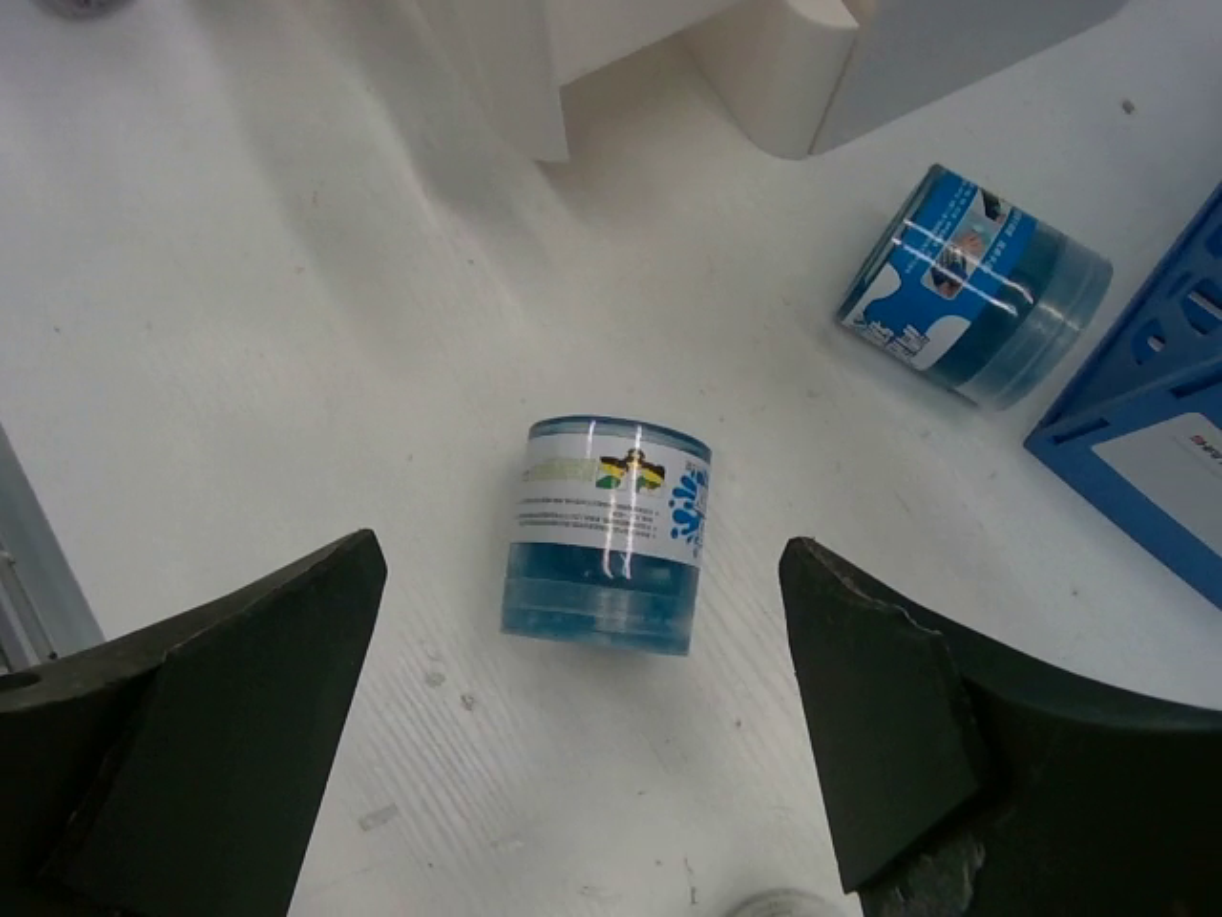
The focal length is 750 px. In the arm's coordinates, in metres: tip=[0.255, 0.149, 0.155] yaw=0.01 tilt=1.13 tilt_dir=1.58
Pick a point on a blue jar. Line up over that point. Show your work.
Blue jar: pixel (613, 497)
Going straight down, the gripper lands at: (588, 587)
Offset right in the image ≈ 0.007 m
Offset up in the image ≈ 0.027 m
Image right, in the arm's axes = (cos(yaw), sin(yaw)) = (cos(0.01), sin(0.01)) = (1.000, 0.010)
Image up, in the arm's axes = (-sin(yaw), cos(yaw)) = (-0.010, 1.000)
Move = offset right × image right + offset up × image up = 0.007 × (1.000, 0.010) + 0.027 × (-0.010, 1.000) = (0.007, 0.027) m
Target = tip + move = (0.255, 0.149) + (0.007, 0.027) = (0.262, 0.176) m
Distance to move = √(0.007² + 0.027²) = 0.028 m
Lined up before moving (within 0.02 m)? 0.028 ≥ 0.02, so no
